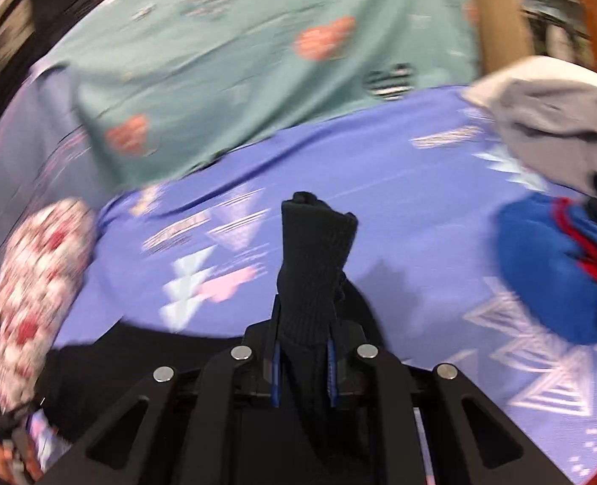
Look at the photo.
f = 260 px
> What's the camera's distance to the spot at pixel (89,299)?
A. 122.8 centimetres
B. 74.9 centimetres
C. 201.5 centimetres
D. 45.6 centimetres
D.
> What's the straight distance from the spot at pixel (402,303) over to the spot at pixel (513,124)?
A. 191.9 centimetres
B. 45.6 centimetres
C. 73.6 centimetres
D. 118.8 centimetres
B.
> Please determine how far apart the spot at pixel (487,223) and the spot at pixel (464,171) are.
A. 14.0 centimetres
B. 8.7 centimetres
C. 5.5 centimetres
A.
> I want the one farther from the camera, the spot at pixel (464,171) or the spot at pixel (179,131).
A. the spot at pixel (179,131)
B. the spot at pixel (464,171)
A.
